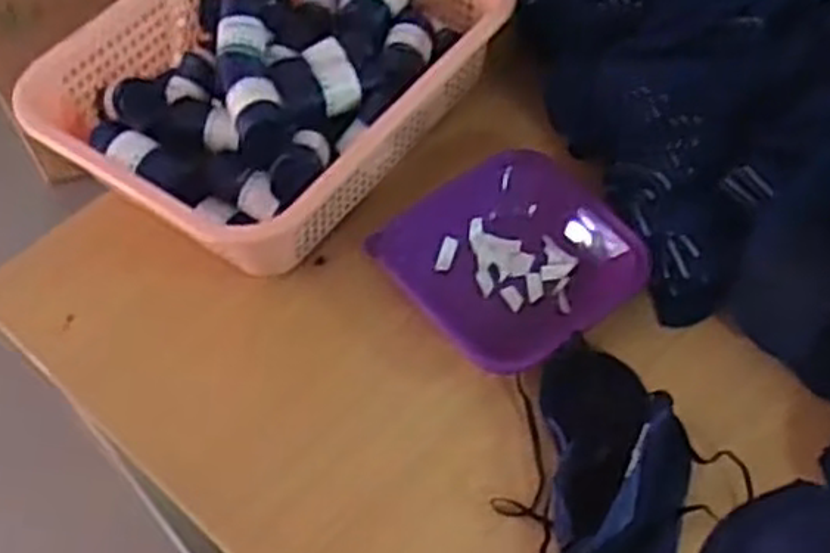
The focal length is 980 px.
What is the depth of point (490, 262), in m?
0.785
